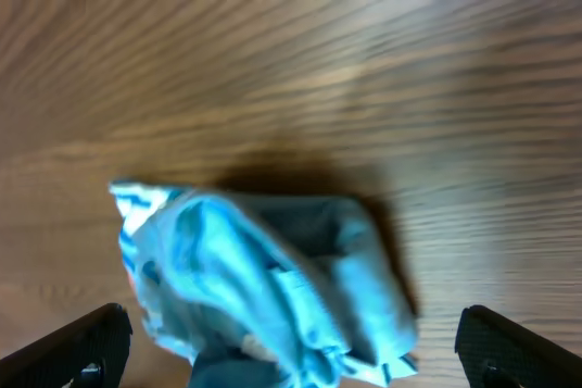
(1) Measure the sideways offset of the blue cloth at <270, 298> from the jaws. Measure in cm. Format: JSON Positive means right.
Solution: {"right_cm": -1.2}
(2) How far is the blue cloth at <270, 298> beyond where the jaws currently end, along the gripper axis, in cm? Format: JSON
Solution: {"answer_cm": 6.9}
